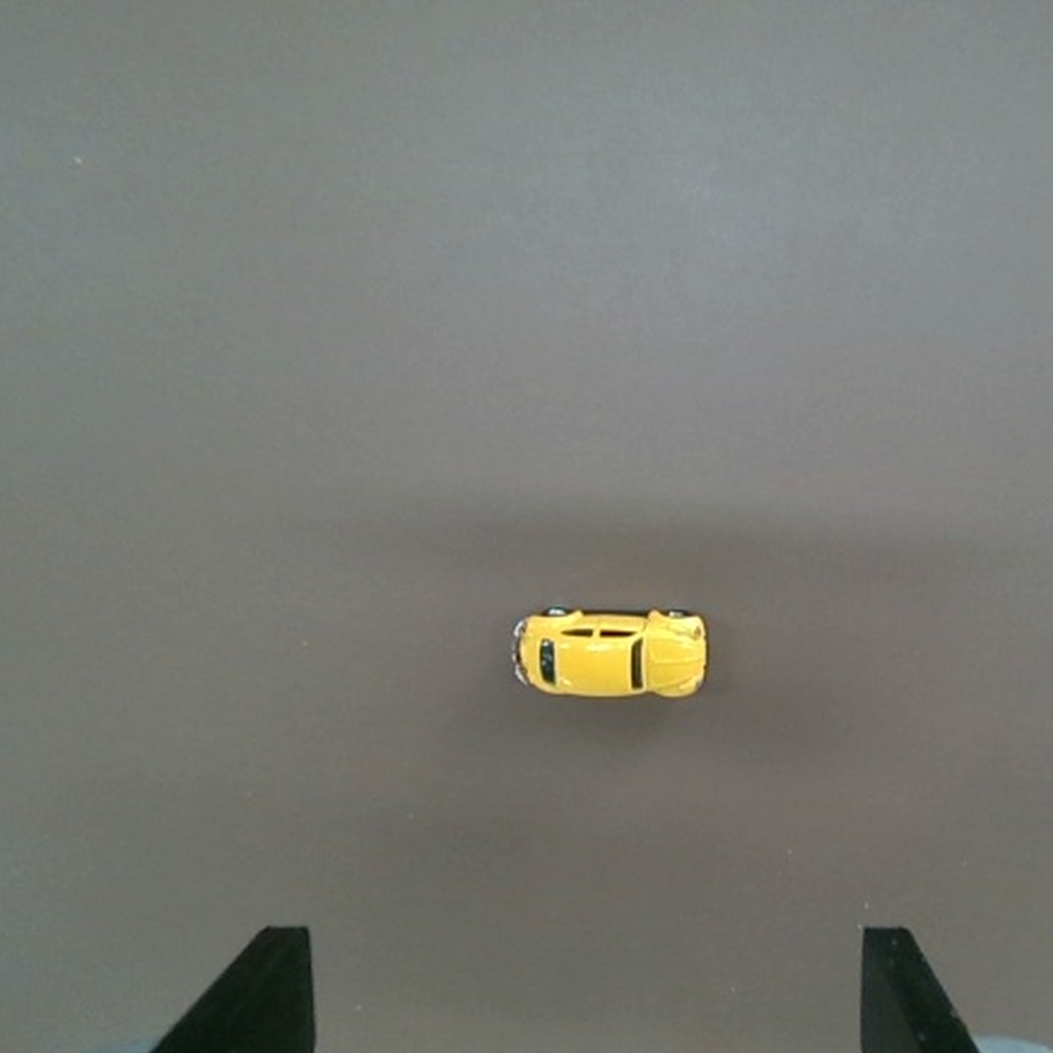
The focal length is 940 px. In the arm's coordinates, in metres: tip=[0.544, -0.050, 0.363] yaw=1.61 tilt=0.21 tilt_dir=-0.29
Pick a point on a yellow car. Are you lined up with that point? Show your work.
Yellow car: pixel (569, 651)
Spot straight below the gripper: (675, 508)
Gap right in the image: about -0.058 m
Gap up in the image: about -0.073 m
Image right, in the arm's axes = (cos(yaw), sin(yaw)) = (cos(1.61), sin(1.61)) = (-0.039, 0.999)
Image up, in the arm's axes = (-sin(yaw), cos(yaw)) = (-0.999, -0.039)
Move = gap right * image right + gap up * image up = -0.058 * (-0.039, 0.999) + (-0.073) * (-0.999, -0.039) = (0.075, -0.055) m
New position = tip + move = (0.544, -0.050) + (0.075, -0.055) = (0.619, -0.105) m
Distance to move = sqrt(0.075^2 + (-0.055)^2) = 0.093 m
Lined up (within 0.02 m)? 0.093 >= 0.02, so no
